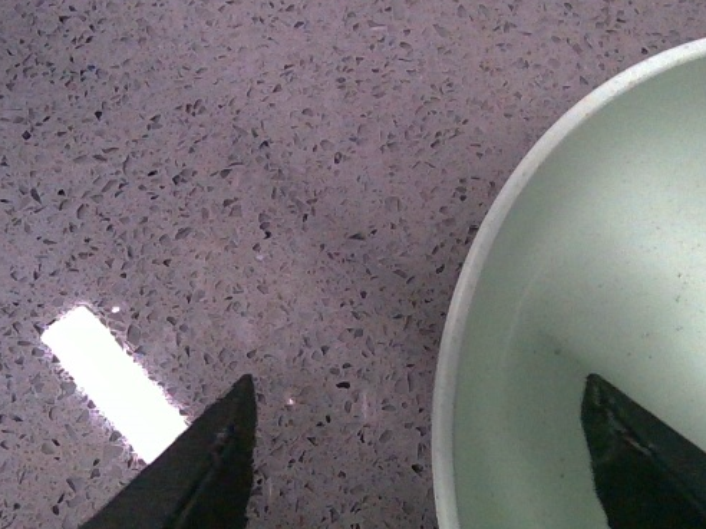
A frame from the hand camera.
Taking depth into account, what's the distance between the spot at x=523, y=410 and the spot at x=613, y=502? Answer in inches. approximately 1.5 inches
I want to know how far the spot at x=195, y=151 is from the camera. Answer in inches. approximately 5.6 inches
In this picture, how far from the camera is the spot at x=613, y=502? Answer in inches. approximately 3.5 inches
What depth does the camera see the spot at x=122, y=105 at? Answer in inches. approximately 5.7 inches
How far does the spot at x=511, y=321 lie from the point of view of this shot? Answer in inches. approximately 5.0 inches
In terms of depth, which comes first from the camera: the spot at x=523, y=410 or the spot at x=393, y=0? the spot at x=523, y=410
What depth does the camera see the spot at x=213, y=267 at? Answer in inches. approximately 5.4 inches
